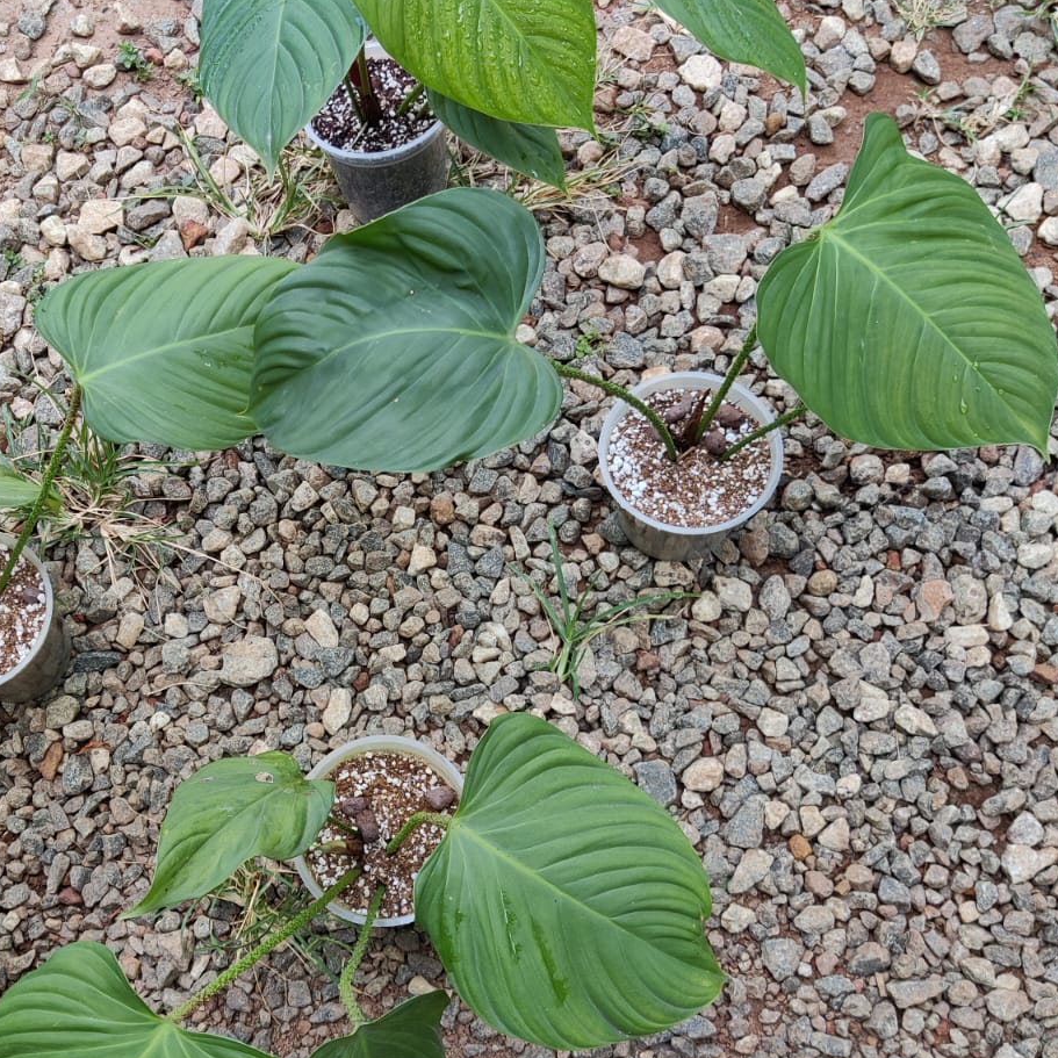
Operator: Guess how far the clear plastic pot at x=362, y=751 is from the lens. (in feet) A rough figure will do.
Robot: approx. 4 ft
Operator: What's the z-distance of the point at x=31, y=394 from the camera in feet? A rough figure will do.
Robot: approx. 4 ft
Operator: Estimate the true distance between the point at x=65, y=188 and the grass tuft at x=589, y=618. (in feet) A rough figure will do.
Robot: approx. 2 ft
Operator: Let me know the depth of the grass tuft at x=589, y=618. (in feet) A rough figure will do.
Robot: approx. 4 ft
Operator: Need depth of the point at x=257, y=541 from the camera. (in feet) A rough figure will do.
Robot: approx. 4 ft
